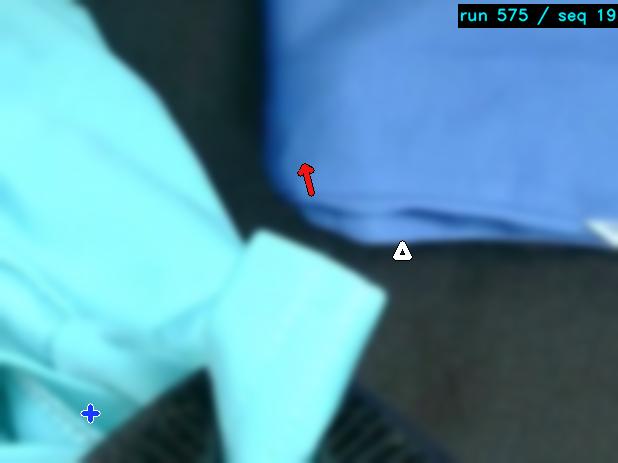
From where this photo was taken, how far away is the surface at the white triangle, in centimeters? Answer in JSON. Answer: {"result_cm": 24.0}
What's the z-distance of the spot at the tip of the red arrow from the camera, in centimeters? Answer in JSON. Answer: {"result_cm": 19.8}
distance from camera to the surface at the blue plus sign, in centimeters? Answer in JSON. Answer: {"result_cm": 12.1}
